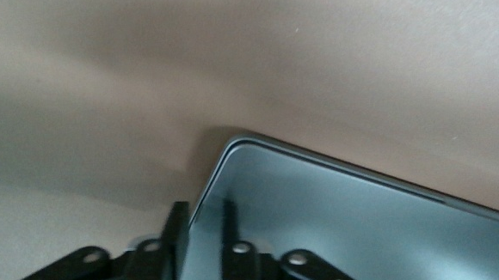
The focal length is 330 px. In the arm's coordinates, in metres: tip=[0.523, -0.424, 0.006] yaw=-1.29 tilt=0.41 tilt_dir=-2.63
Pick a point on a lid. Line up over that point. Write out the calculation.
Lid: at (336, 230)
Where the gripper would land: (204, 215)
Error right in the picture ≈ 0.071 m
Error up in the picture ≈ -0.021 m
Picture right, in the arm's axes = (cos(yaw), sin(yaw)) = (cos(-1.29), sin(-1.29)) = (0.277, -0.961)
Picture up, in the arm's axes = (-sin(yaw), cos(yaw)) = (0.961, 0.277)
Move = error right × picture right + error up × picture up = 0.071 × (0.277, -0.961) + (-0.021) × (0.961, 0.277) = (-0.001, -0.074) m
Goal = tip + move = (0.523, -0.424) + (-0.001, -0.074) = (0.522, -0.498) m
Distance to move = √((-0.001)² + (-0.074)²) = 0.074 m
Already lined up (within 0.02 m)? 0.074 ≥ 0.02, so no
